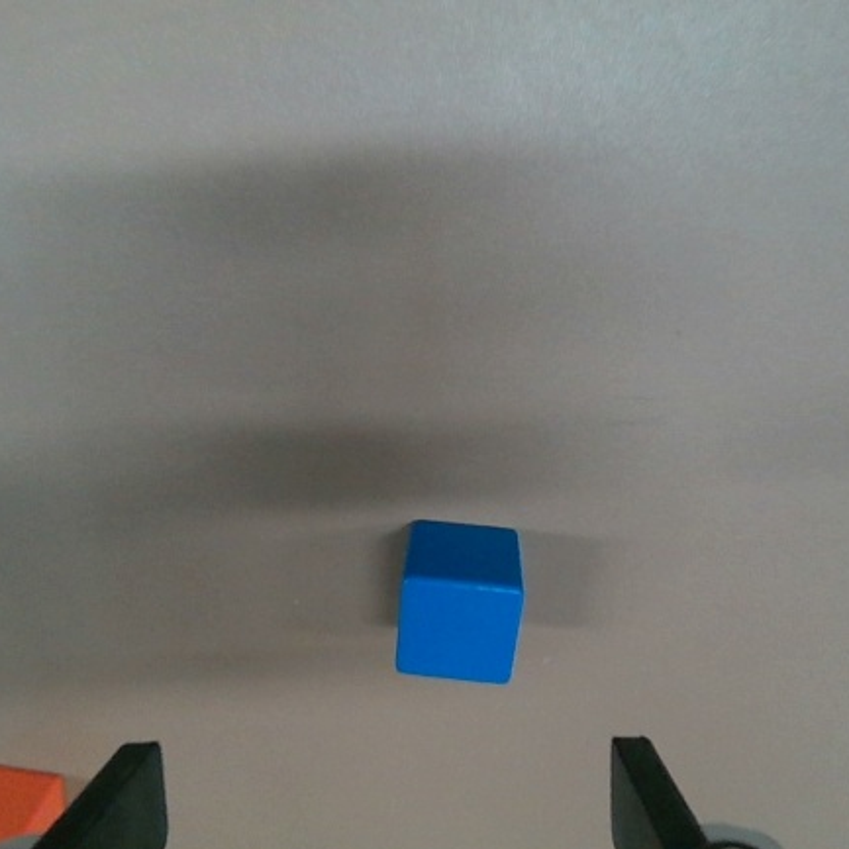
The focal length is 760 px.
Along the gripper frame's vertical axis, how far is the orange block at 4,802 from where the gripper points? Down 5.8 in
Determine how far the end effector tips are from the blue block at 461,602. Around 5.9 in
Is the orange block at 4,802 left or right of the robot hand? Left
Tell me the distance between the camera and the orange block at 4,802. Around 16.1 in
